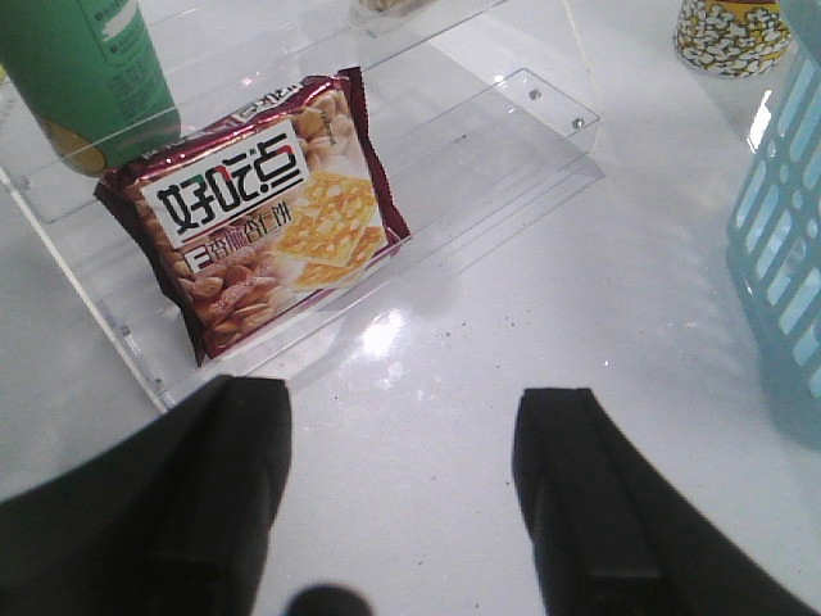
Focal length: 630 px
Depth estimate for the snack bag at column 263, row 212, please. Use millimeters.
About 326 millimeters from the camera.
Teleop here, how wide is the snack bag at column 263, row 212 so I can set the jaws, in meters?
Around 0.136 meters, I'd say.
